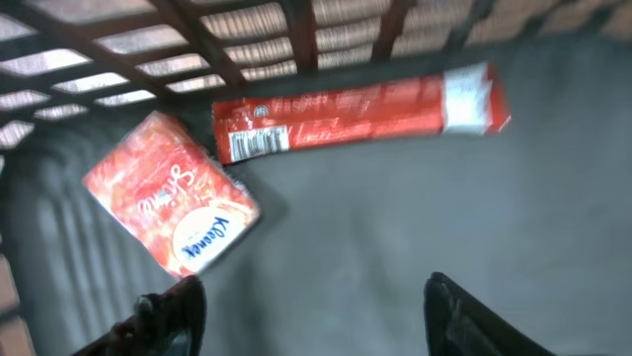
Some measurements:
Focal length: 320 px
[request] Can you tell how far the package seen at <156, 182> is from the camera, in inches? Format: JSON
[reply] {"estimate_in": 6.1}
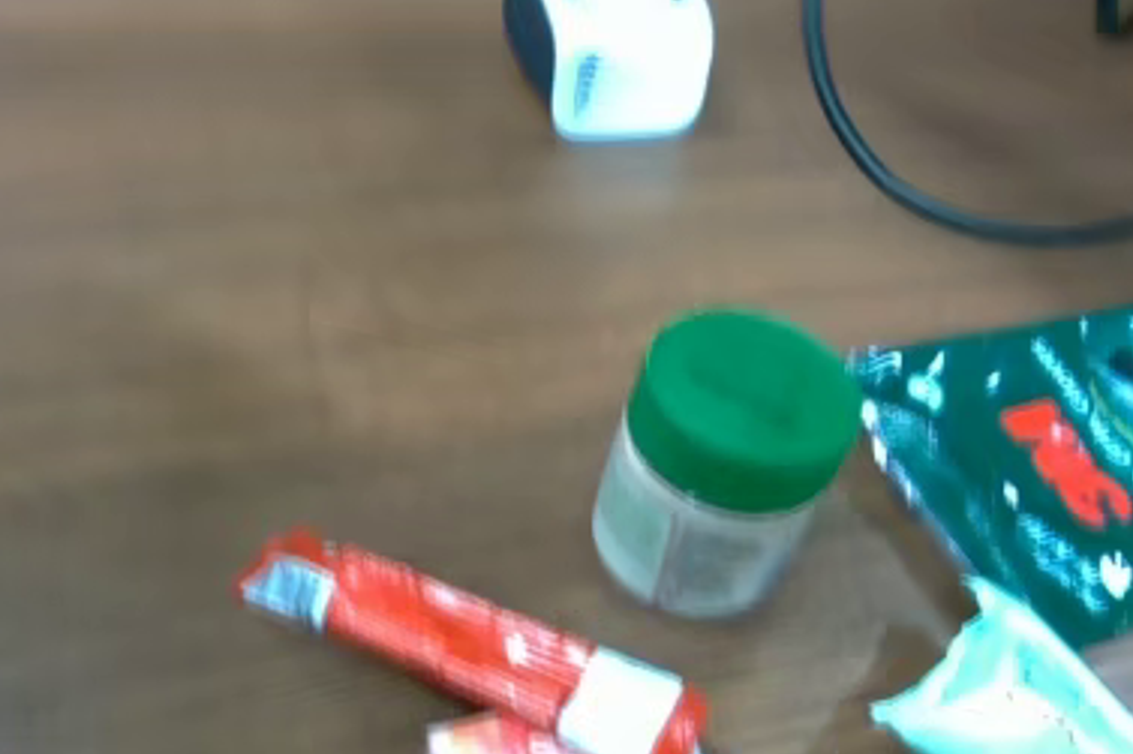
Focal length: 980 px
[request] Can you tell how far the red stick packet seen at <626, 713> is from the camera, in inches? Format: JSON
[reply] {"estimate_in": 10.3}
